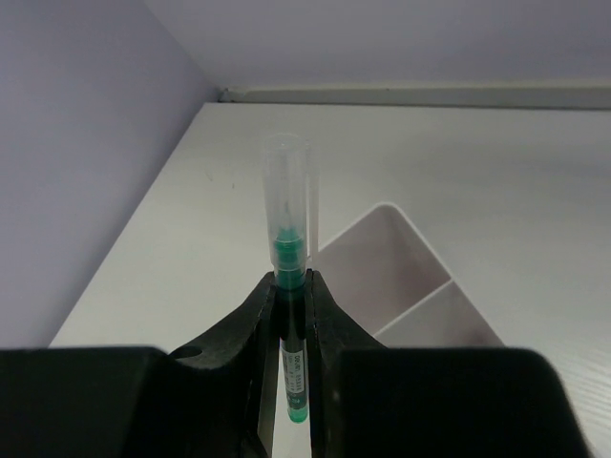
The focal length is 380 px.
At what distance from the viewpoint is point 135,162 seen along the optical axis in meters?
0.58

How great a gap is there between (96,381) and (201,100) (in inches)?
26.80

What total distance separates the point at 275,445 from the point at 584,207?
11.65 inches

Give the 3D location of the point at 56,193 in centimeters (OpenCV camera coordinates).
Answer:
(-34.4, -5.3, 51.3)

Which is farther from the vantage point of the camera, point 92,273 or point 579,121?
point 92,273

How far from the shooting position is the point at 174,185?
557 millimetres

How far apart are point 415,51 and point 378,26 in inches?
1.83

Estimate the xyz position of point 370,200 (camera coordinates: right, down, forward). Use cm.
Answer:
(6.2, -3.0, 36.7)

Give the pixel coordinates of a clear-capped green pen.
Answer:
[288, 248]

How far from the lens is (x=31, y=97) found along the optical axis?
0.47 metres

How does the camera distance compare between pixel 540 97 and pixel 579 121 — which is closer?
pixel 579 121

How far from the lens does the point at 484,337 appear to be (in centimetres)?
17.9

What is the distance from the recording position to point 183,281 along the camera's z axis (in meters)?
0.45

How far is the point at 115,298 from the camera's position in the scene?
0.50m

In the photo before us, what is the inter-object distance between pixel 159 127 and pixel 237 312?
578 millimetres

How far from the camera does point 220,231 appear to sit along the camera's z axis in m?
0.46

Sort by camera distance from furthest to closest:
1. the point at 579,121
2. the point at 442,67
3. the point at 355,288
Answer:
the point at 442,67 → the point at 579,121 → the point at 355,288

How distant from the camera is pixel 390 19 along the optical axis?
371 millimetres
